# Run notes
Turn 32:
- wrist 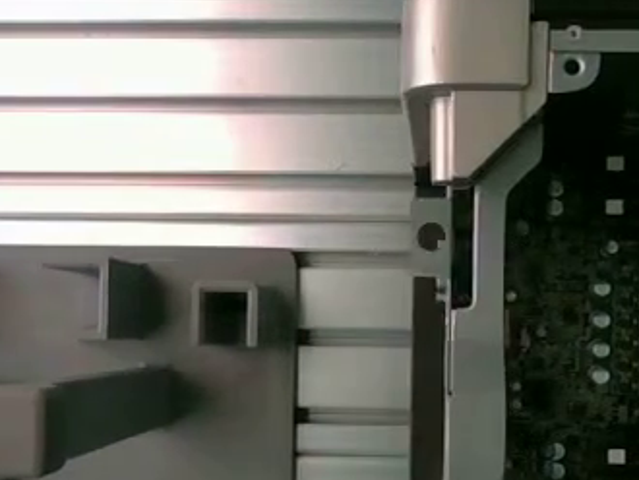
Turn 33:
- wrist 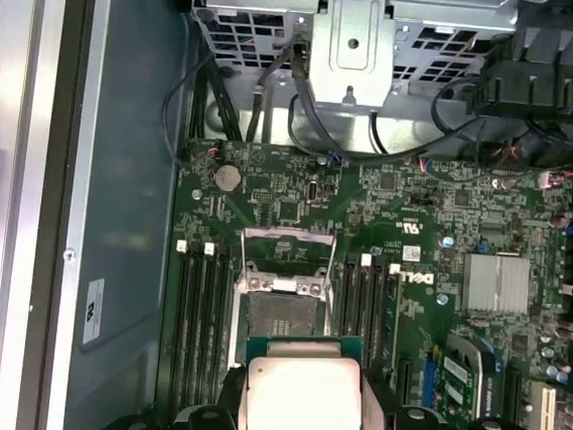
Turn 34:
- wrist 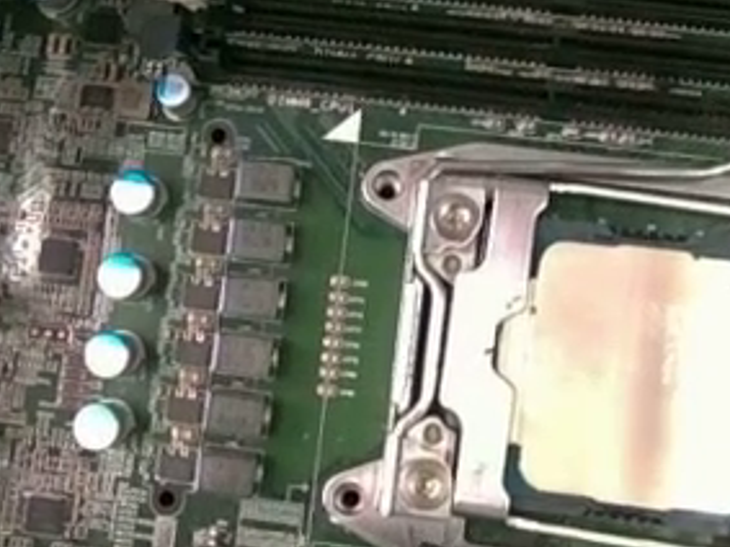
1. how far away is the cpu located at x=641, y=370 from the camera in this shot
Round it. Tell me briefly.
Looks like 18 cm.
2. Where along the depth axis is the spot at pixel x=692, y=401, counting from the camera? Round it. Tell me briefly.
Approximately 18 cm.
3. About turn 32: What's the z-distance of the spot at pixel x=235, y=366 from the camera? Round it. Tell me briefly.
Estimated at 39 cm.
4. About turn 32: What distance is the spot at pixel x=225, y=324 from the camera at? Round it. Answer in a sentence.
I'd say 38 cm.
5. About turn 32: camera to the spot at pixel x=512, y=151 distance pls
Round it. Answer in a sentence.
It's 23 cm away.
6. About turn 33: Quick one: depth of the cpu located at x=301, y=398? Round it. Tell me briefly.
Maybe 15 cm.
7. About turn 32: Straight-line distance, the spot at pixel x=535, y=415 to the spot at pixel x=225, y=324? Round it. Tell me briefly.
Roughly 16 cm.
